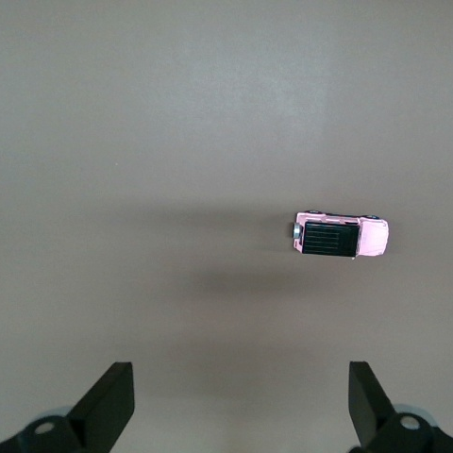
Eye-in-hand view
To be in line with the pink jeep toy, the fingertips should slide 8.1cm right.
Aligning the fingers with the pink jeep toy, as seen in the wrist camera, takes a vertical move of 3.2cm up.
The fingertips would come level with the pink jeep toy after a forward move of 30.1cm.
